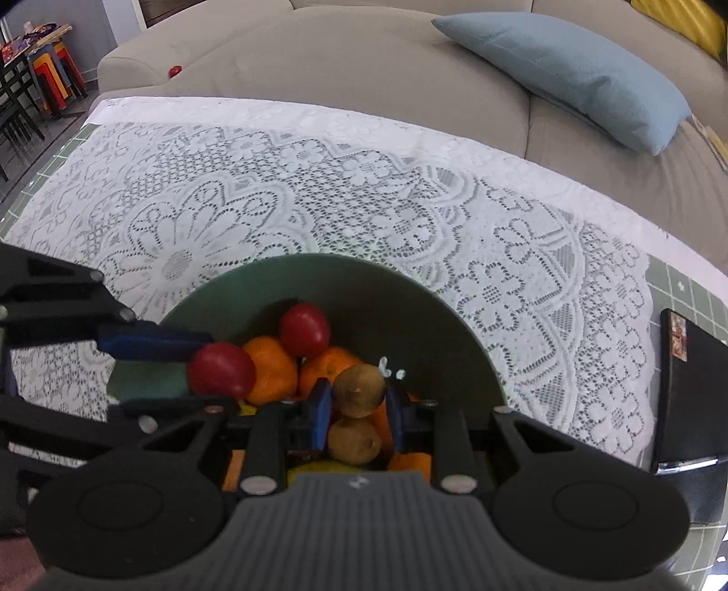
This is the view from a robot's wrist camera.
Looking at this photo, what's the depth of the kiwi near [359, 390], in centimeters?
Around 14.7 cm.
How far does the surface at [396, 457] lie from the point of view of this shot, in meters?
Estimated at 0.162 m.
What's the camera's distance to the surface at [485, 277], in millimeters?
It's about 275 mm away.
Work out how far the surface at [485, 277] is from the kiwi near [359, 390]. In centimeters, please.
About 17.7 cm apart.
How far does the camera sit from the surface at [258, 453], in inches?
Approximately 2.8 in.
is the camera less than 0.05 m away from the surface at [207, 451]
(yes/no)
no
